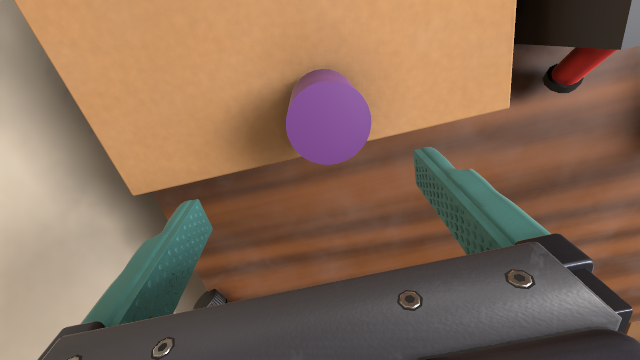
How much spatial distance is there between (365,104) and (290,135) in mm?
41

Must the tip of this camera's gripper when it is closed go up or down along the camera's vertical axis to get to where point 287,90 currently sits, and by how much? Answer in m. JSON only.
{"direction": "up", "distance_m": 0.064}

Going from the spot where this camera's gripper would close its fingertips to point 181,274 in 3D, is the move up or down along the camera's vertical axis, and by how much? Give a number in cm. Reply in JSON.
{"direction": "down", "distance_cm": 3.4}

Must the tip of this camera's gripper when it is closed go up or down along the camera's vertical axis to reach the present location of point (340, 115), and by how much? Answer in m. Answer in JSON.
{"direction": "up", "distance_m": 0.038}

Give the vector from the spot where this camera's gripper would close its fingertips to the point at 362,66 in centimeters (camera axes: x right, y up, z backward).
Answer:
(3.3, 7.8, -3.3)

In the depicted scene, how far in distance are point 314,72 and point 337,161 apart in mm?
58

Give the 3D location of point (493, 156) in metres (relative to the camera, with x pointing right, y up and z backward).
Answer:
(0.172, 0.023, -0.290)

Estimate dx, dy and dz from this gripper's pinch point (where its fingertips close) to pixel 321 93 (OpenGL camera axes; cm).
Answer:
(0.7, 4.8, 1.0)

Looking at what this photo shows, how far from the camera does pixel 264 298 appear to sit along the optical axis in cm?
6.5

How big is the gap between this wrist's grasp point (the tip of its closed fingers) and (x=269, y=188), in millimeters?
149

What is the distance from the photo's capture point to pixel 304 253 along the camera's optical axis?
1.098 ft

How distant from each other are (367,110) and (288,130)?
0.136ft

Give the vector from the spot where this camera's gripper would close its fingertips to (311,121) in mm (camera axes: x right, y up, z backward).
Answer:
(2, 35, 5)

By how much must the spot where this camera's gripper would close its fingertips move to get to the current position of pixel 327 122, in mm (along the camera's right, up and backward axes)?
(10, 35, 5)

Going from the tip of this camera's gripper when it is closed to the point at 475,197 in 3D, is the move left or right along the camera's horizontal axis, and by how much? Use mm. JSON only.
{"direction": "right", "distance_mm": 59}

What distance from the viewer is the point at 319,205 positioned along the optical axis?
307mm

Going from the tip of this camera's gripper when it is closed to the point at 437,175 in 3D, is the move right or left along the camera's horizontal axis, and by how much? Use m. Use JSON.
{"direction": "right", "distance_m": 0.054}

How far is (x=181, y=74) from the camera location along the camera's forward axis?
0.183m

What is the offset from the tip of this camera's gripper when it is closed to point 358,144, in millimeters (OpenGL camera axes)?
(27, 25, -3)

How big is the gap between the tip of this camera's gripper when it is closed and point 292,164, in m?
0.135
